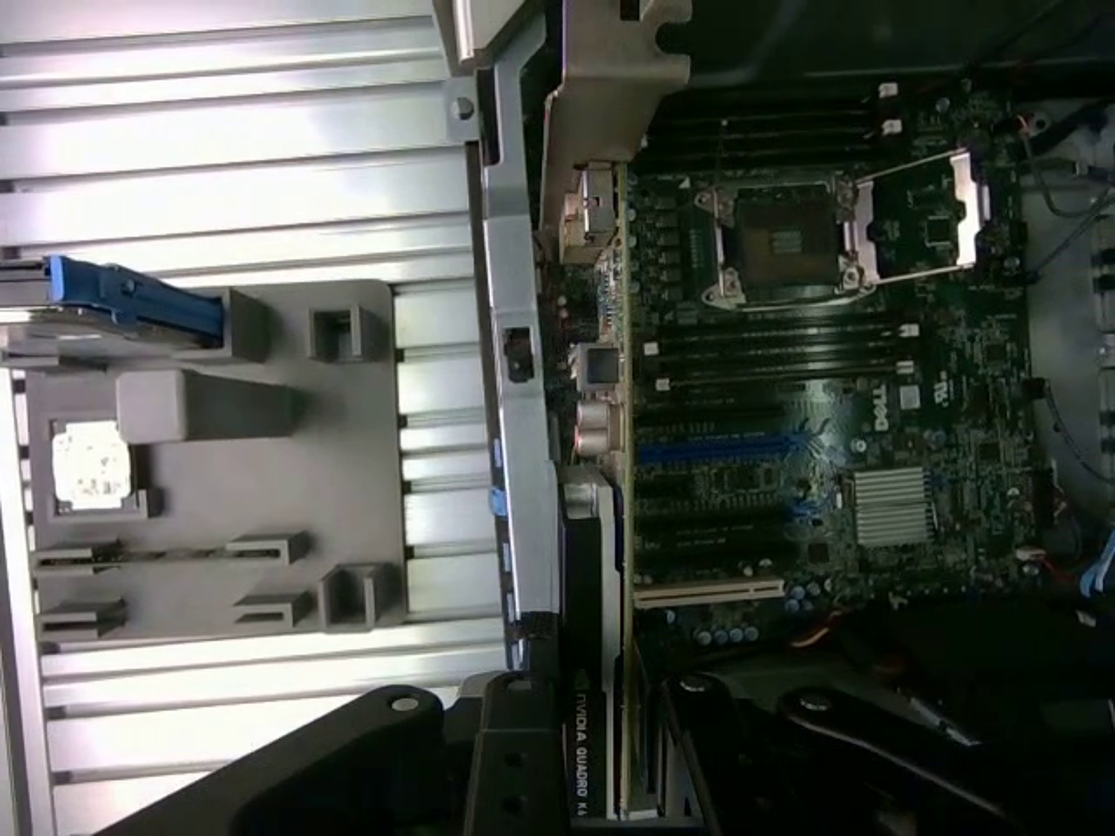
Q1. Tell me the x, y and z of the processor chip as seen from the camera, in mm, with x forward, y right, z up.
A1. [390, -269, -23]

Q2. Write the position of the card relative to the camera as x, y, z, in mm, using the axes x forward, y right, z up.
A2. [144, 7, -35]

